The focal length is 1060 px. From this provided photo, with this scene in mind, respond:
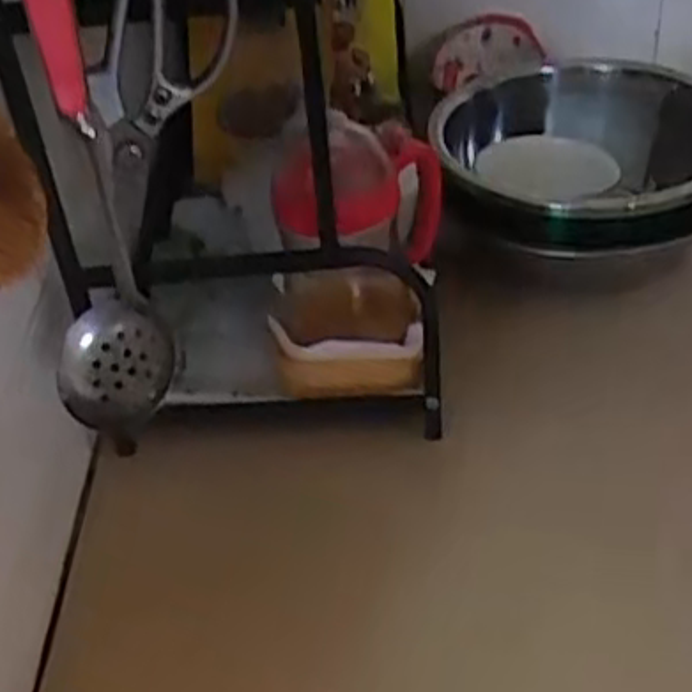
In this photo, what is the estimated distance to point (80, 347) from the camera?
0.54 metres

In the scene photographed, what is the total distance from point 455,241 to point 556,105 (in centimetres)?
18.0

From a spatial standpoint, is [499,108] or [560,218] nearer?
[560,218]

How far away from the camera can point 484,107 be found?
844 mm

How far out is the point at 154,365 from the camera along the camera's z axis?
0.56 meters

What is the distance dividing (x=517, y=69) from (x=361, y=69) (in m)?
0.15

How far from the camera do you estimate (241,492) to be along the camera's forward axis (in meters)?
0.71

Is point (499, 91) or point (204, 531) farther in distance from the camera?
point (499, 91)

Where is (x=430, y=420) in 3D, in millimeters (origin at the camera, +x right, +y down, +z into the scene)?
(55, 48, 683)

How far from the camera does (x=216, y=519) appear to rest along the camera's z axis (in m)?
0.72

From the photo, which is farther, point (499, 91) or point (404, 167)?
point (499, 91)

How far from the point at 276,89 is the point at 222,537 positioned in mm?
352

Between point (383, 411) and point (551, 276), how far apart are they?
0.20 meters

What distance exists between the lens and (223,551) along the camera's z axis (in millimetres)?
728

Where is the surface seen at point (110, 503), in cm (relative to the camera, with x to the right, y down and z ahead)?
(-16.0, 10.7, 71.4)

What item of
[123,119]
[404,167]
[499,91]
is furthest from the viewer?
[499,91]

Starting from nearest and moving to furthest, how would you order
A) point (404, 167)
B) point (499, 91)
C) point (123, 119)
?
point (123, 119), point (404, 167), point (499, 91)

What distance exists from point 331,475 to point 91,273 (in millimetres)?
211

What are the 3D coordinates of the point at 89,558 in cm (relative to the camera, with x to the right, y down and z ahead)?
(-17.7, 14.6, 72.1)

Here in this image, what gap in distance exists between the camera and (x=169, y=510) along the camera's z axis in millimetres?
717

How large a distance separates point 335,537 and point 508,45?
0.47m

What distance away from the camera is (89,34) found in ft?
1.70

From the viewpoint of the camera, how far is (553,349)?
2.736ft
